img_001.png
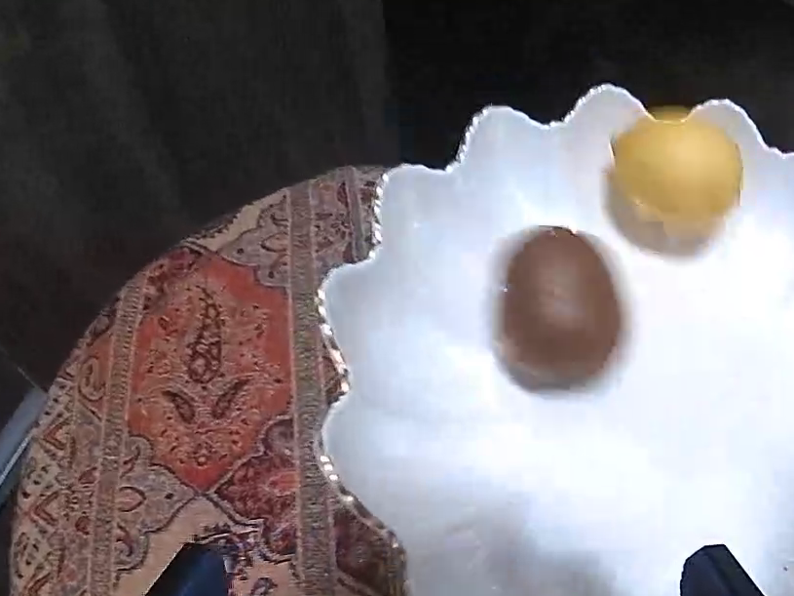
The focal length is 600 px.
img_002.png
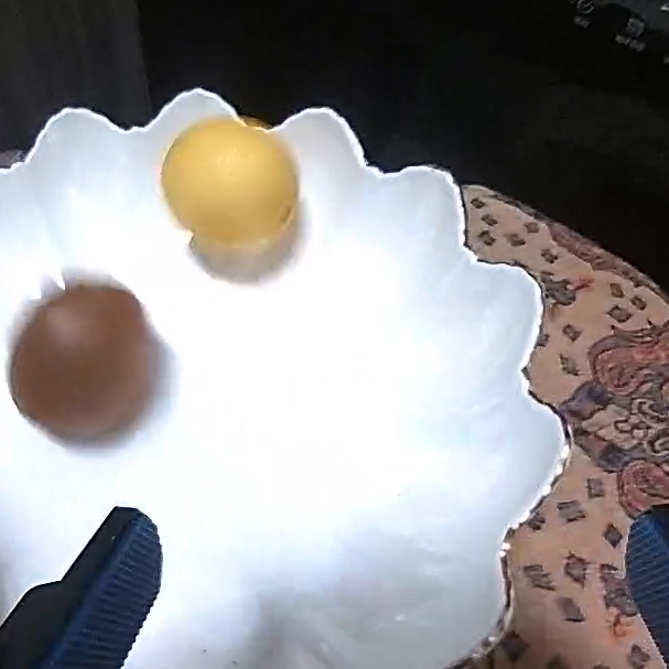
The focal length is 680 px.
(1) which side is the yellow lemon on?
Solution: left
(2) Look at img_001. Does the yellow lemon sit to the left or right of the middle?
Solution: right
